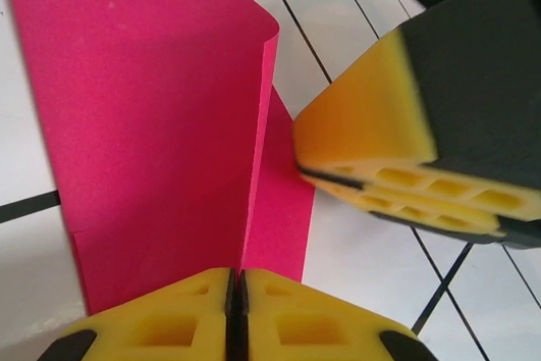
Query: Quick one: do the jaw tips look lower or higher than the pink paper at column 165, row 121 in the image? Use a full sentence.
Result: The jaw tips are lower in the image.
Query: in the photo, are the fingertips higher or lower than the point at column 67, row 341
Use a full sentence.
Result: In the photo, the fingertips appear higher than the point at column 67, row 341.
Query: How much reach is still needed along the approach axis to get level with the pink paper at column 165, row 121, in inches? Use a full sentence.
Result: Along where the gripper points, the separation between its tips and the pink paper at column 165, row 121 is 2.0 inches.
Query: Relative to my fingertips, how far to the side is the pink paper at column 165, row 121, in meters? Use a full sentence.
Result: Compared with the fingertips, the pink paper at column 165, row 121 sits off to the side by 0.024 meters left.
